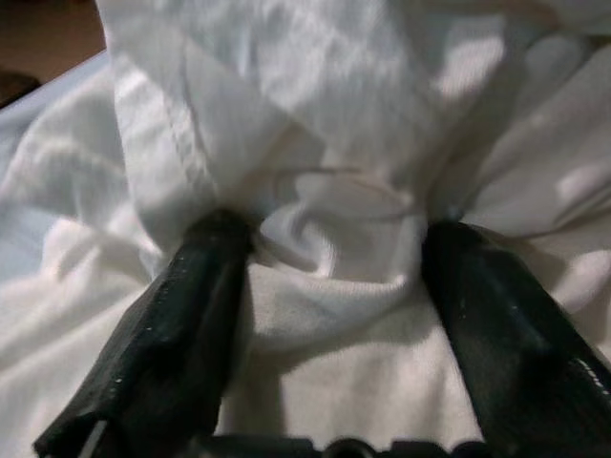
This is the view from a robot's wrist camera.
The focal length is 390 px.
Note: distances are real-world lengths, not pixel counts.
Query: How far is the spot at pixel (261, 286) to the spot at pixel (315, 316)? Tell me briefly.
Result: I get 0.5in.
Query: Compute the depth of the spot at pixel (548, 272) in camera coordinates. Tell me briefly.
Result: It's roughly 3.5in from the lens.
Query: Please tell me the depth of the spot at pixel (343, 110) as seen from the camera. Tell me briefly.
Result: It's 2.8in away.
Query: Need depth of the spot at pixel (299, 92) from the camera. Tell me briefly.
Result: That's 2.8in.
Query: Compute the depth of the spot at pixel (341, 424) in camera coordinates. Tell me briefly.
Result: I'd say 2.9in.
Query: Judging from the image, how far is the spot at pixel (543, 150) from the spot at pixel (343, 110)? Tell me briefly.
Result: They're about 1.8in apart.
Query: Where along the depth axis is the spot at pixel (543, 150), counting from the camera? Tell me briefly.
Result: The depth is 3.3in.
